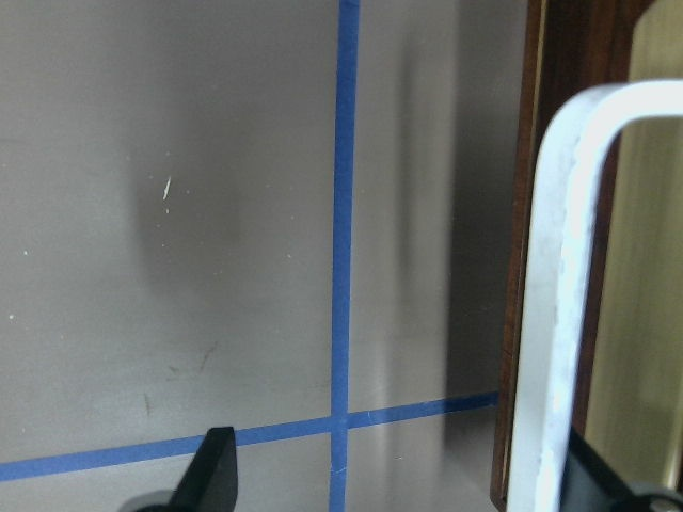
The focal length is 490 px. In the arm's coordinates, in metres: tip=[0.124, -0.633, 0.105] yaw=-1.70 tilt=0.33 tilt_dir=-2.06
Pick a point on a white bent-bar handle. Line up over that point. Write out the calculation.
White bent-bar handle: at (584, 127)
Where the gripper would land: (305, 322)
Error right in the image ~ 0.048 m
Error up in the image ~ 0.095 m
Image right, in the arm's axes = (cos(yaw), sin(yaw)) = (cos(-1.70), sin(-1.70)) = (-0.129, -0.992)
Image up, in the arm's axes = (-sin(yaw), cos(yaw)) = (0.992, -0.129)
Move = error right * image right + error up * image up = 0.048 * (-0.129, -0.992) + 0.095 * (0.992, -0.129) = (0.088, -0.060) m
New position = tip + move = (0.124, -0.633) + (0.088, -0.060) = (0.212, -0.693) m
Length of the move = sqrt(0.088**2 + (-0.060)**2) = 0.107 m
Lined up already (within 0.02 m)? 0.107 >= 0.02, so no
